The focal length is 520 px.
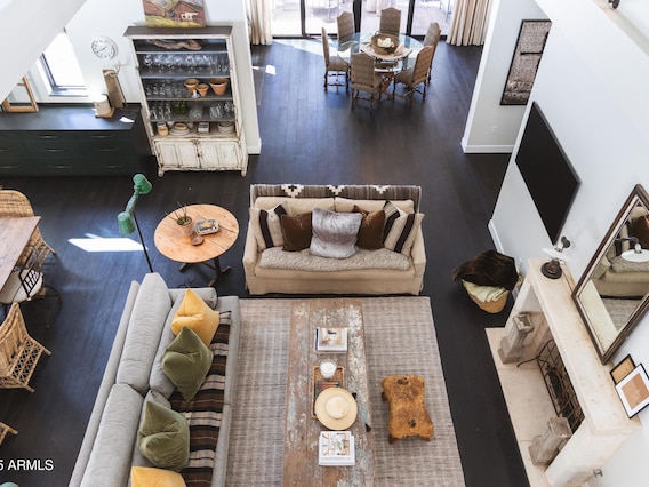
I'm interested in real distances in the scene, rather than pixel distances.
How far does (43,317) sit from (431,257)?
4362 mm

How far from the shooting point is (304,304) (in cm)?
510

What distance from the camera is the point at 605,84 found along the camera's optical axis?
10.2 feet

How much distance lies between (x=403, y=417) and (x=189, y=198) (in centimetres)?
417

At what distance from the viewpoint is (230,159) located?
23.7 ft

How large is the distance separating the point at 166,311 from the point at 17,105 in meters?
4.17

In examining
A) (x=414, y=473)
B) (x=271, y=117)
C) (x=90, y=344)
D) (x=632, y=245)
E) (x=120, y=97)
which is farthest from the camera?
(x=271, y=117)

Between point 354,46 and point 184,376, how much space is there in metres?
6.61

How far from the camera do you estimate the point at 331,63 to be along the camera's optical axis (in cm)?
904

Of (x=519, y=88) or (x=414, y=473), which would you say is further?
(x=519, y=88)

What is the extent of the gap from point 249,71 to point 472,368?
4.56 metres

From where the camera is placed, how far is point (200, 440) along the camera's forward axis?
13.4ft

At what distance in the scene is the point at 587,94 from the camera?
4.15 meters

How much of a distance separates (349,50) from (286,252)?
4.72 metres

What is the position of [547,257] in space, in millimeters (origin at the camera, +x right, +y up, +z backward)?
(2140, -137, -4882)

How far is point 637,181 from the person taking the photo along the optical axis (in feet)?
11.5

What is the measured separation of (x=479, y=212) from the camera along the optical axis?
6810 mm

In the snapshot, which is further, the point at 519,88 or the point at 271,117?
the point at 271,117

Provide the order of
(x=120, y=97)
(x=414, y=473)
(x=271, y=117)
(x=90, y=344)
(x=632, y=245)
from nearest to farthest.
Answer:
(x=632, y=245) → (x=414, y=473) → (x=90, y=344) → (x=120, y=97) → (x=271, y=117)

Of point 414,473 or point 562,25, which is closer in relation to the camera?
point 562,25

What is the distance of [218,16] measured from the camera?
6.20 m

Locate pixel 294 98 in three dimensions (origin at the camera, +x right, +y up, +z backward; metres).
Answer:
(-0.52, 2.50, -8.95)

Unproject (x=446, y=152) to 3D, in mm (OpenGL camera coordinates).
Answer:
(1857, 1386, -7816)
